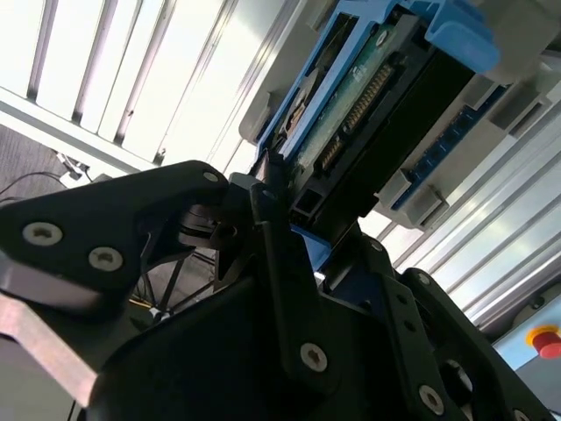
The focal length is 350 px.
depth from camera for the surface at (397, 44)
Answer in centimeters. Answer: 10.1
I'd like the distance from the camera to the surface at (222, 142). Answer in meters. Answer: 0.326
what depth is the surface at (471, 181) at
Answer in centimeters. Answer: 33.9
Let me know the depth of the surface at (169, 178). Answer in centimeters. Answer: 9.9
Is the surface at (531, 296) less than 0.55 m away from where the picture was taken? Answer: yes
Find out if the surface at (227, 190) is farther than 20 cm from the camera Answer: no
